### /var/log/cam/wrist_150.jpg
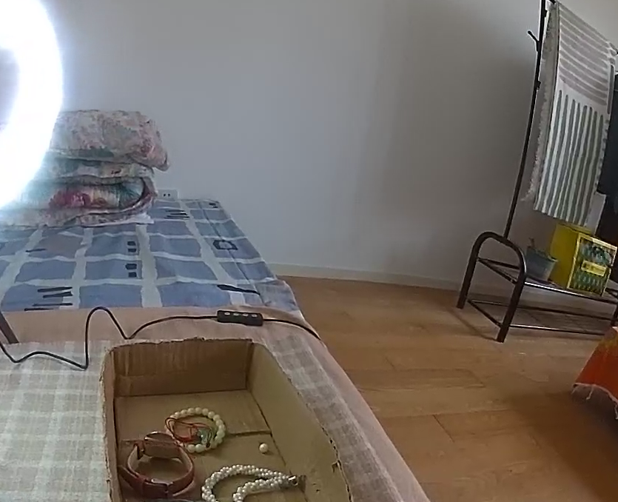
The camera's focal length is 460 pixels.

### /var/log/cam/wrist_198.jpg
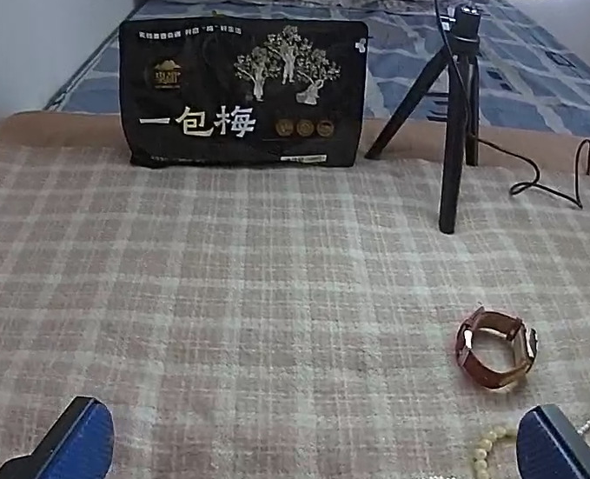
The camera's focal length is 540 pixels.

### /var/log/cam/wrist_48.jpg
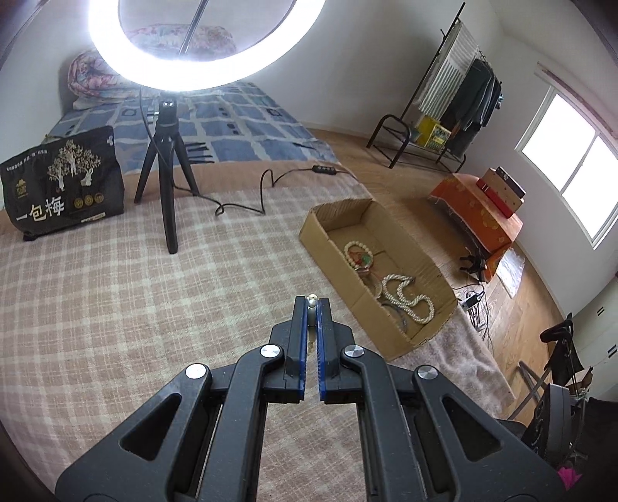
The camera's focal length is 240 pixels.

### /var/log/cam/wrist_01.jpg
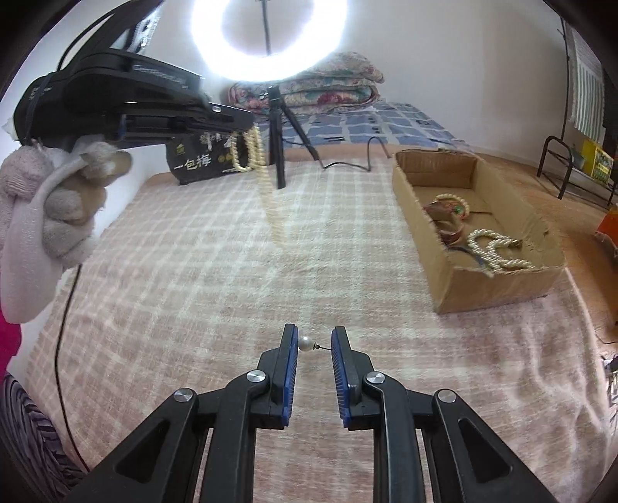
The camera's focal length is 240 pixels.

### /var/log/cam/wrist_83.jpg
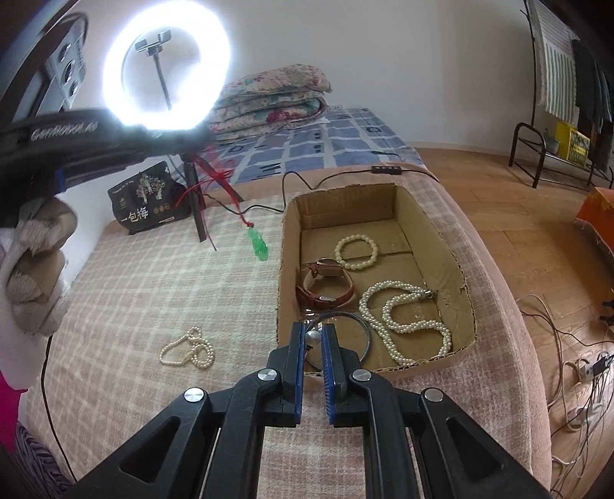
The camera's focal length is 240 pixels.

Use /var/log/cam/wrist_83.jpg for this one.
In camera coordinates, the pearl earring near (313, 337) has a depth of 0.13 m.
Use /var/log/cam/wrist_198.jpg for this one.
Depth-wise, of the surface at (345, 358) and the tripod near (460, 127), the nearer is the surface at (345, 358).
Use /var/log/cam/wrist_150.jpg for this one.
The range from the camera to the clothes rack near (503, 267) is 1.90 m.
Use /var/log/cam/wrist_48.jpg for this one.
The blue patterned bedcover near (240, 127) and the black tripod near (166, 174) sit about 0.50 m from each other.
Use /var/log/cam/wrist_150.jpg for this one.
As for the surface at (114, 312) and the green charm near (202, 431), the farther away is the surface at (114, 312).
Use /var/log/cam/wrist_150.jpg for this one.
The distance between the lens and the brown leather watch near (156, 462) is 0.35 m.
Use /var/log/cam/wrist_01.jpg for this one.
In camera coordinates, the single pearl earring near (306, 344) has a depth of 0.12 m.
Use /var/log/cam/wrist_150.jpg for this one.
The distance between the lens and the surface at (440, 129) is 1.99 m.
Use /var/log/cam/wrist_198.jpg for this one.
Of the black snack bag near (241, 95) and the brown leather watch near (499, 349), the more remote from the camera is the black snack bag.
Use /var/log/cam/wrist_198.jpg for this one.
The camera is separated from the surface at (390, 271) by 0.43 m.
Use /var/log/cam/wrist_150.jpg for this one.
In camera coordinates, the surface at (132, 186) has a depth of 1.18 m.
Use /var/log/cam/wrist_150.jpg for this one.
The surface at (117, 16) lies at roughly 1.43 m from the camera.
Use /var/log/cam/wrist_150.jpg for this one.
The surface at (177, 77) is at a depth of 1.58 m.
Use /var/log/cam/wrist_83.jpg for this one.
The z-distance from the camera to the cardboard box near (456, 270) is 0.20 m.
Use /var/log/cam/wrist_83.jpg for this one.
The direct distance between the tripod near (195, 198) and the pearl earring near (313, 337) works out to 0.39 m.
